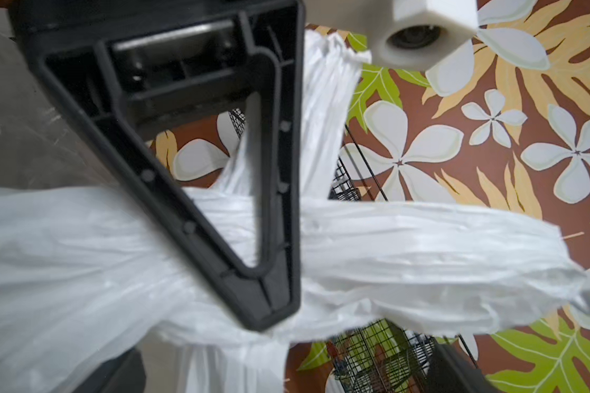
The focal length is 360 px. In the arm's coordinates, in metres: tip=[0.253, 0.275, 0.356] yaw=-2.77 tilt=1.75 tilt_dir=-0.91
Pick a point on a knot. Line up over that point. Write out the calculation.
Knot: pixel (196, 328)
Going straight down, the gripper lands at: (286, 363)
Offset right in the image ~ -0.021 m
Offset up in the image ~ -0.006 m (measured in the arm's xy plane; from this camera angle, the point appears above the landing spot)
Image right, in the arm's axes = (cos(yaw), sin(yaw)) = (cos(-2.77), sin(-2.77)) = (-0.932, -0.363)
Image up, in the arm's axes = (-sin(yaw), cos(yaw)) = (0.363, -0.932)
Move = offset right * image right + offset up * image up = -0.021 * (-0.932, -0.363) + (-0.006) * (0.363, -0.932) = (0.017, 0.013) m
Target = tip + move = (0.253, 0.275) + (0.017, 0.013) = (0.270, 0.288) m
Length of the move = sqrt(0.017**2 + 0.013**2) = 0.021 m
Lined up already (within 0.02 m)? 0.021 >= 0.02, so no
